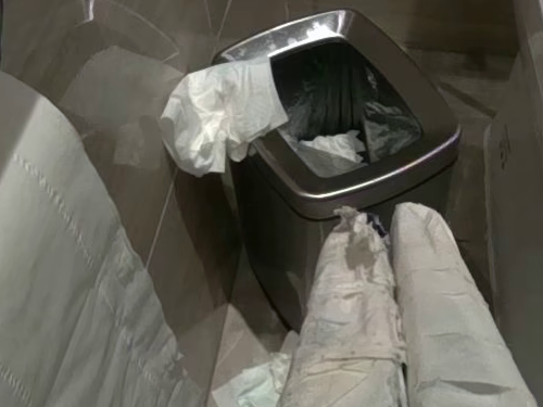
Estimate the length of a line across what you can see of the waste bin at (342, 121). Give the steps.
True size ≈ 21.6 cm
Endpoints: (238, 207), (414, 64)
Size in the image = √((414 − 238)² + (207 − 64)²) = 227 px
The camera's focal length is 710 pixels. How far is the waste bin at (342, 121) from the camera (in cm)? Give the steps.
Depth = focal length × true size / size in the image = 710 × 21.6 / 227 = 67.6 cm
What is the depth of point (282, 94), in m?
0.72
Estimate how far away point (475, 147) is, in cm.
99.5
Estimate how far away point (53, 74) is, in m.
0.38
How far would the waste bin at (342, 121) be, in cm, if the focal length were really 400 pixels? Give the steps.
Depth = focal length × true size / size in the image = 400 × 21.6 / 227 = 38.1 cm
